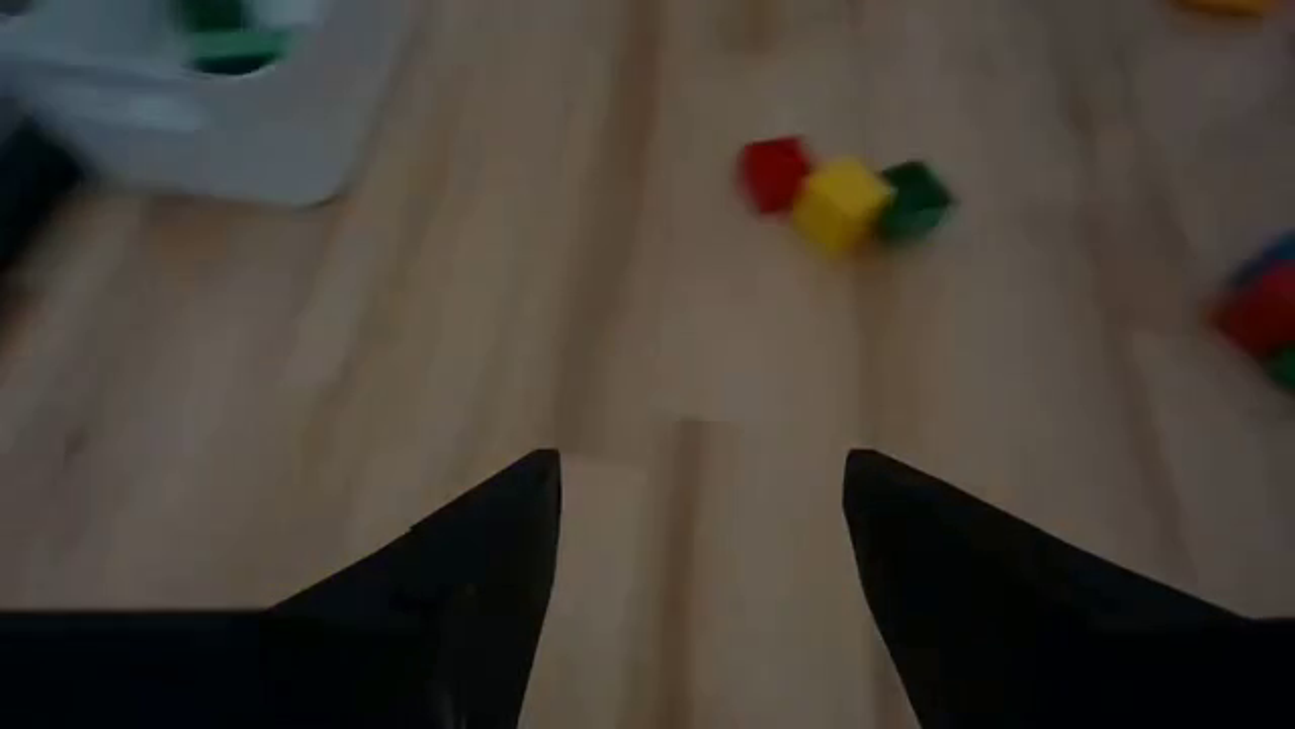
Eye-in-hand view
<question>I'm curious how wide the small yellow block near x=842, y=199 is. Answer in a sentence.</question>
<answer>A gripper closing on the small yellow block near x=842, y=199 needs an opening of about 0.038 m.</answer>
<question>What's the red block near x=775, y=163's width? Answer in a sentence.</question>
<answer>To grasp the red block near x=775, y=163, the gripper must open about 0.032 m.</answer>
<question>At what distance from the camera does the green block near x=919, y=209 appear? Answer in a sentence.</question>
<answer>In camera coordinates, the green block near x=919, y=209 has a depth of 0.321 m.</answer>
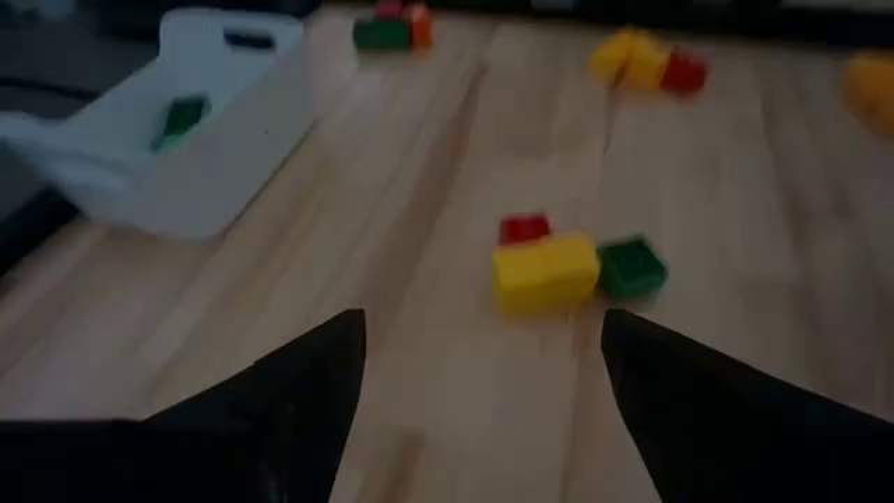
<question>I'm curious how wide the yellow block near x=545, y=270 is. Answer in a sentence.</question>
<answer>A gripper closing on the yellow block near x=545, y=270 needs an opening of about 0.042 m.</answer>
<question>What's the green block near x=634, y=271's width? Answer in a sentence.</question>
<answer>To grasp the green block near x=634, y=271, the gripper must open about 0.036 m.</answer>
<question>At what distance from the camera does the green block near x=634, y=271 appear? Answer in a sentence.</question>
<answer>In camera coordinates, the green block near x=634, y=271 has a depth of 0.272 m.</answer>
